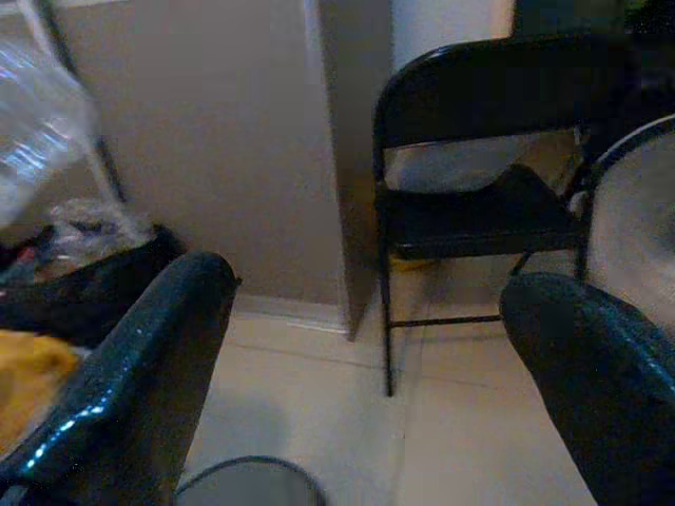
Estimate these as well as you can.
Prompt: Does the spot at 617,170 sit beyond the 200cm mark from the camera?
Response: no

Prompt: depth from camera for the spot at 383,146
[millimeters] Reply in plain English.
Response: From the viewpoint of this photo, the spot at 383,146 is 754mm away.

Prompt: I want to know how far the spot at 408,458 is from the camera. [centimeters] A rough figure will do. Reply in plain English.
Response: Relative to the camera, the spot at 408,458 sits at a depth of 84cm.

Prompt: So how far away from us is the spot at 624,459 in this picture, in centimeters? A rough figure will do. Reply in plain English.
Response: The spot at 624,459 has a depth from the camera of 7cm.

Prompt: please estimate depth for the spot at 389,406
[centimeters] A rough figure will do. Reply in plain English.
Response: The depth of the spot at 389,406 is 93cm.

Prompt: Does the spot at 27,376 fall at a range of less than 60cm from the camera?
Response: yes

